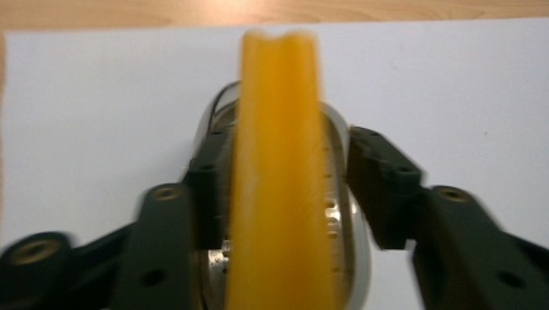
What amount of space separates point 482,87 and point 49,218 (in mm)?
364

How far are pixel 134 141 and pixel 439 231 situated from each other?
171 millimetres

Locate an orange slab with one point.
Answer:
[281,175]

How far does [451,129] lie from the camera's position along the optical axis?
0.246 m

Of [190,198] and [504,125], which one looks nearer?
[190,198]

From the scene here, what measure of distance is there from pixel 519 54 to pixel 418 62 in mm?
143

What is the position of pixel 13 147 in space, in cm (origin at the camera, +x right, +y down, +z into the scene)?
(-14.8, -0.4, 15.8)

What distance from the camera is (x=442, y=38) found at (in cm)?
28.8

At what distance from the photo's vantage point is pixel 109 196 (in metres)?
0.162

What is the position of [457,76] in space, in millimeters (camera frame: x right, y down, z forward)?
(179, -77, 272)

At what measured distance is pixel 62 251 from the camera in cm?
5.7

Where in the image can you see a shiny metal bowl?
(343,213)

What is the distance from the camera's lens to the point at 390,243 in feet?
0.269

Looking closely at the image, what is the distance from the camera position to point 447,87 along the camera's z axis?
0.864 feet

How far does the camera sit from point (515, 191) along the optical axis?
237 mm

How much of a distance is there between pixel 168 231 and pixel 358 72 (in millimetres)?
223

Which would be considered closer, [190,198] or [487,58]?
[190,198]

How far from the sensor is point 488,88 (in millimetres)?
277

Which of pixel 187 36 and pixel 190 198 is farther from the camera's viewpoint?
pixel 187 36
